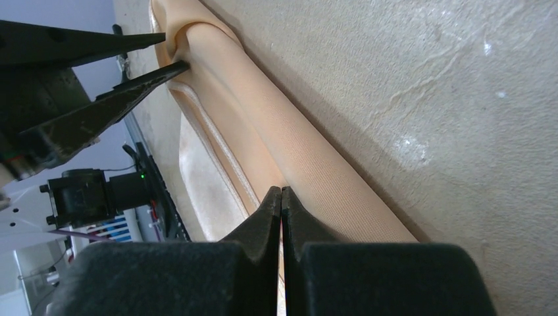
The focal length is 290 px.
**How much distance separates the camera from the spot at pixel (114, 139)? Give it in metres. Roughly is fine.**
Somewhere near 0.73 metres.

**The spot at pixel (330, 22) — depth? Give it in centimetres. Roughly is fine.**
Depth: 11 centimetres.

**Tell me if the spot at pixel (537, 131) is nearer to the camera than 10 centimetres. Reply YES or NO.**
YES

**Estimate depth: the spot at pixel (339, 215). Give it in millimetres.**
105 millimetres from the camera.

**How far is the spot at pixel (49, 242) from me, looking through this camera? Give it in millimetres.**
About 1094 millimetres.

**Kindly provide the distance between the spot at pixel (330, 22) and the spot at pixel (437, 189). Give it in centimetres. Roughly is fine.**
7 centimetres

